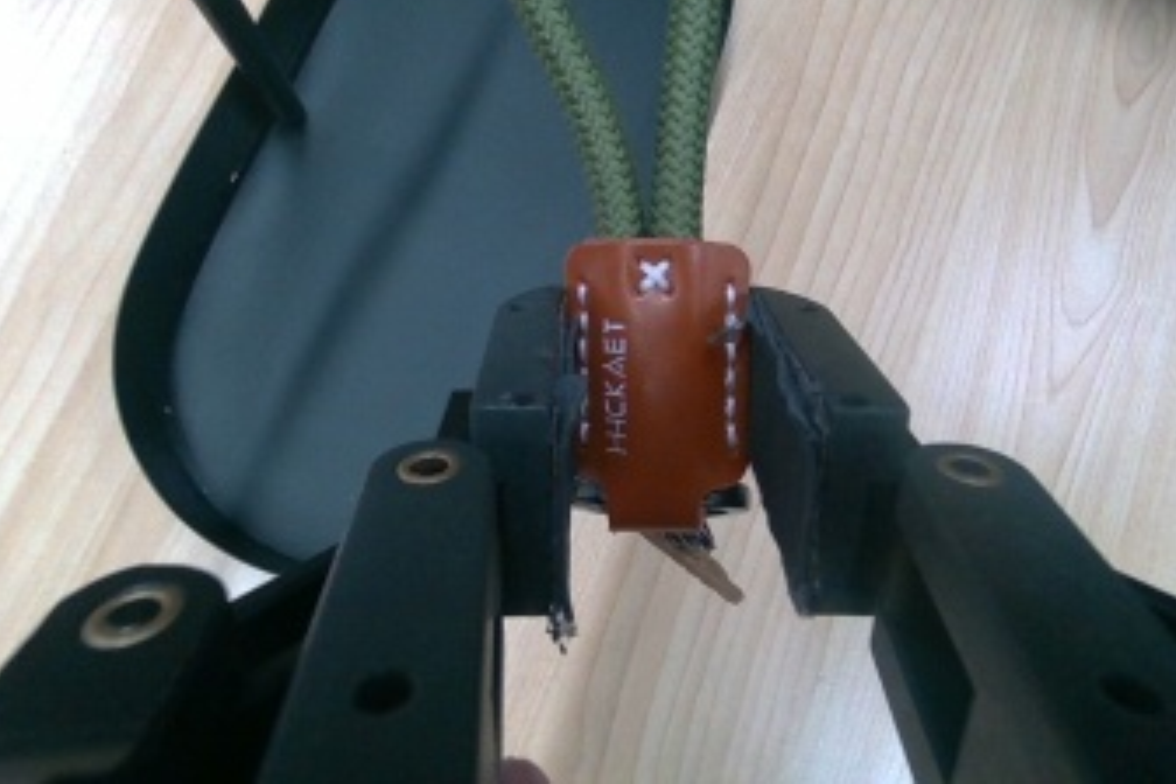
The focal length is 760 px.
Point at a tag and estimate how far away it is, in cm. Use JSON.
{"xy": [656, 288], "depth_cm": 9.7}
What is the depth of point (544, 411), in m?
0.079
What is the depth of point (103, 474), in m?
0.262
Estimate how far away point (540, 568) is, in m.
0.083
